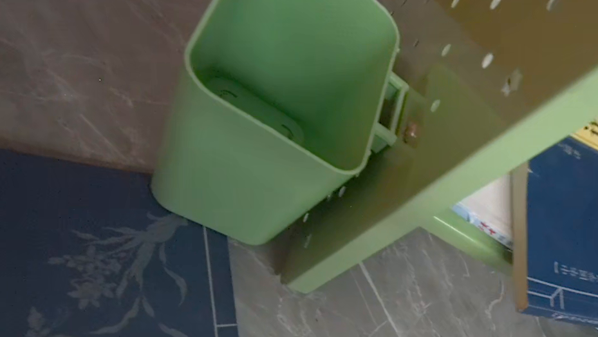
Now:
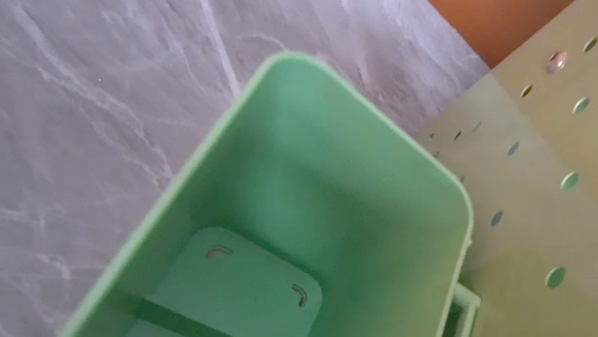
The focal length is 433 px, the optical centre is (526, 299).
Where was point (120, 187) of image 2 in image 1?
[153, 49]
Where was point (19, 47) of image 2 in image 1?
out of view
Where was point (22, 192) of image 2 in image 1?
[93, 46]
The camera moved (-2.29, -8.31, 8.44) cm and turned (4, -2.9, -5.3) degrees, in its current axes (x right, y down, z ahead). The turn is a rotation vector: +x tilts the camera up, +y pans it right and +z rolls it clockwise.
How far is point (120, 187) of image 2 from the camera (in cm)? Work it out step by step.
In image 1: (153, 49)
Lens distortion: small, but non-square pixels can throw off triangulation
Estimated depth ≈ 15.6 cm
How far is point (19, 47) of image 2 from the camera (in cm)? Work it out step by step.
In image 1: out of view, so can't triangulate
Estimated depth ≈ 14.4 cm
